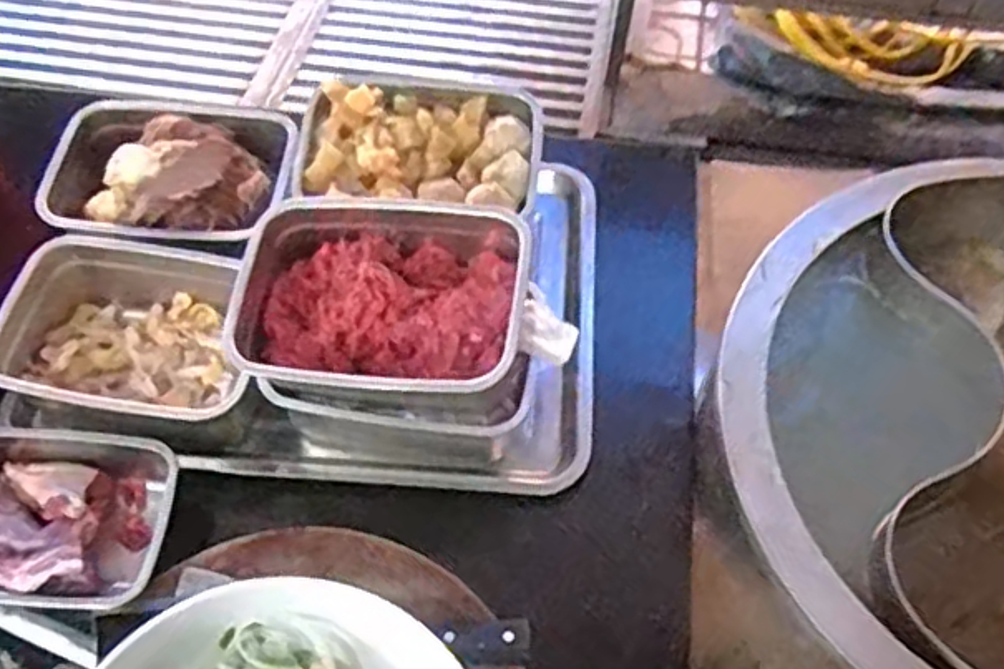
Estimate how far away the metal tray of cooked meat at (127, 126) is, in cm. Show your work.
Endpoints: (49, 160), (289, 179)
Actual size: about 22.1 cm
Size in the image = sqrt((289 - 49)^2 + (179 - 160)^2) = 241 px
Focal length: about 950 px
Depth = focal length * actual size / size in the image = 950 * 22.1 / 241 = 87.1 cm
